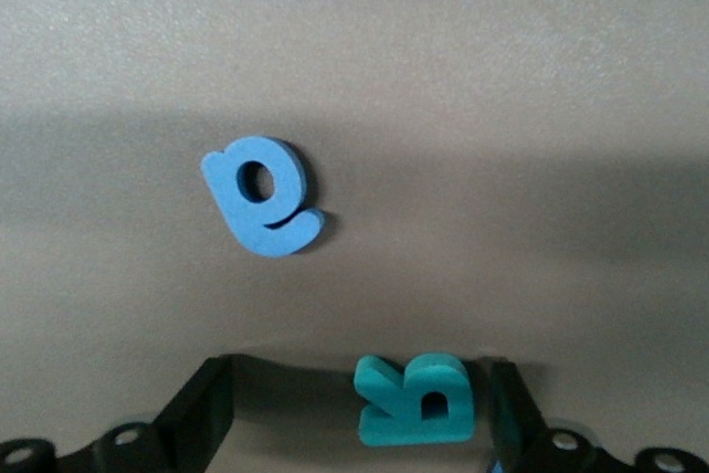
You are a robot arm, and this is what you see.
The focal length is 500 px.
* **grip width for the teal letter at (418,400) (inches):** 1.2
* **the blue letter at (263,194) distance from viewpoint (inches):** 5.3
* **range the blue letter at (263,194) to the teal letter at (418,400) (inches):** 2.8
